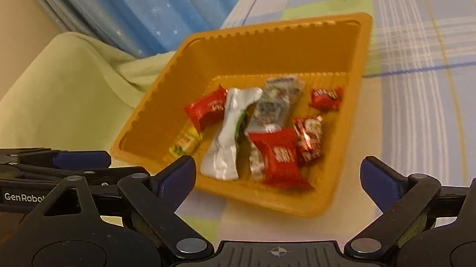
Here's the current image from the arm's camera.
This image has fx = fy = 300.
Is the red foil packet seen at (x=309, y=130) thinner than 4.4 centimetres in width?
yes

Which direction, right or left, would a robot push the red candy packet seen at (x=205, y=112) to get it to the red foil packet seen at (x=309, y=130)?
right

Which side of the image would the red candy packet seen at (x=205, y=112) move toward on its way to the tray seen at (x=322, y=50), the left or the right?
right

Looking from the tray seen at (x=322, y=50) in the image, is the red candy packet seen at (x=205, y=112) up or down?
down

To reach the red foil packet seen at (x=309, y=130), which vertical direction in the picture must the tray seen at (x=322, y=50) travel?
down

